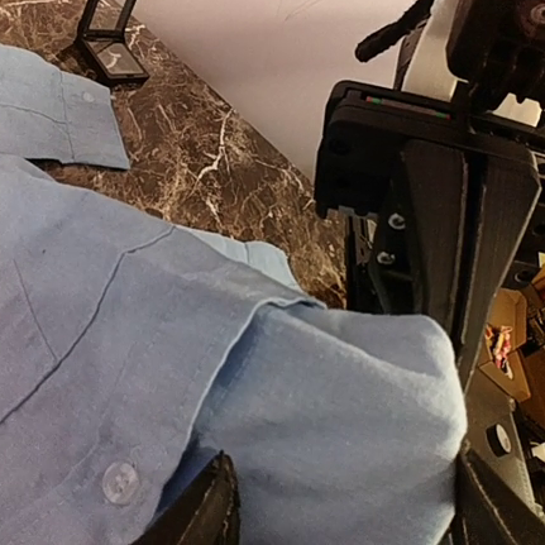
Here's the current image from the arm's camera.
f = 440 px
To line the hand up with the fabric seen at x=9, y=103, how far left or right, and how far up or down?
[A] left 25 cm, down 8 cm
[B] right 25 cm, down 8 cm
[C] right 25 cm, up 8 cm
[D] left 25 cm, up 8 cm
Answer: [D] left 25 cm, up 8 cm
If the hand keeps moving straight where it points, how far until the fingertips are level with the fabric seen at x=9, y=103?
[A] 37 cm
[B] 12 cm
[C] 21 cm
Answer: [C] 21 cm
